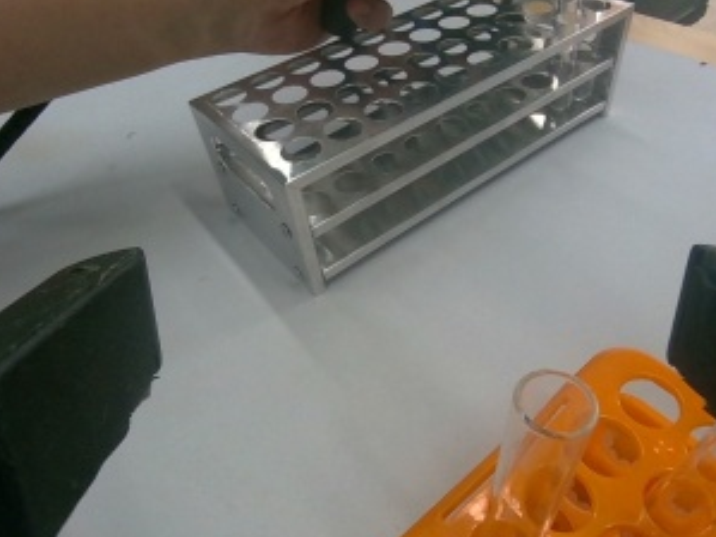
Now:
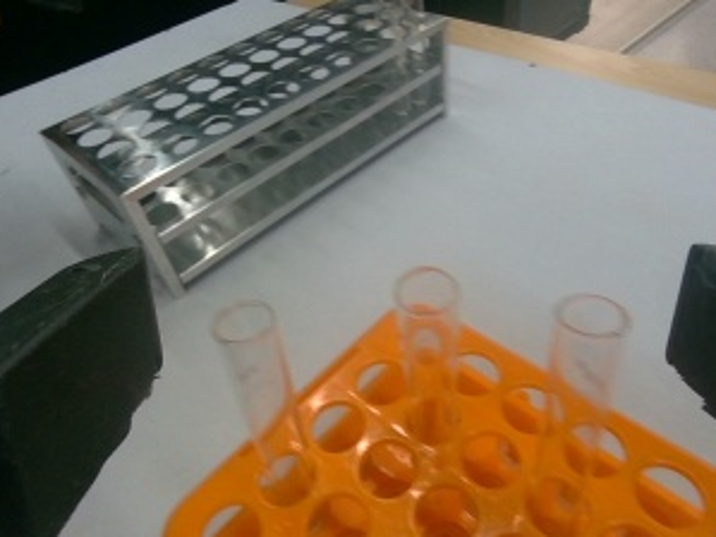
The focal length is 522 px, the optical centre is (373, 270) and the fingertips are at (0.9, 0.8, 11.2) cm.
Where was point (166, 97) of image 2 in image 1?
[322, 73]
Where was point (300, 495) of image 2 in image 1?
out of view
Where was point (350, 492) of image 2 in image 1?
out of view
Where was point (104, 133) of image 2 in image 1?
[259, 108]
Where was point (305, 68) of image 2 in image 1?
[473, 52]
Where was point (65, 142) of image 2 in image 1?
[217, 116]
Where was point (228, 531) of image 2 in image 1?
out of view
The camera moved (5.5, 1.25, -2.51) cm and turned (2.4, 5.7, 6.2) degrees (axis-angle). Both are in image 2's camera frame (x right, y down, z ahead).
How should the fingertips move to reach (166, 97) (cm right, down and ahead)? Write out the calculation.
Match in image 1: (322, 73)
Lens distortion: small
With the camera's turn undone = (322, 73) rotated by (-2.4, -5.7, -6.2) degrees = (250, 104)
Parallax in x = 250 - 166 = 84 px
Pixels from centre = 250 - 373 = -123 px
Depth = (focal length * move right - pixels from centre * move ahead) / parallax = (522 * 5.5 - (-123) * (-2.51)) / 84 = (2871 - 308.73) / 84 = 2562.27 / 84 = 30.5 cm
Right of the camera = (x - centre x) * depth / focal length = (166 - 373) * 30.5 / 522 = -12.1 cm
Down from the camera = (y - centre y) * depth / focal length = (97 - 270) * 30.5 / 522 = -10.1 cm
Offset = (right, down, depth) - fingertips = (-12.1, -10.1, 30.5) - (0.9, 0.8, 11.2) = (-13.0, -10.9, 19.3) cm
Between the fingers? no
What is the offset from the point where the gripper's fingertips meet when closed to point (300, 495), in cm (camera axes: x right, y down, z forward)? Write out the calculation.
Match in image 1: out of view, so can't triangulate
Depth by eye ~ 15.6 cm
Right of the camera = (x - centre x) * depth / focal length = (300 - 373) * 15.6 / 522 = -2.2 cm
Down from the camera = (y - centre y) * depth / focal length = (495 - 270) * 15.6 / 522 = 6.7 cm
Offset = (right, down, depth) - fingertips = (-2.2, 6.7, 15.6) - (0.9, 0.8, 11.2) = (-3.1, 5.9, 4.4) cm
Between the fingers? no
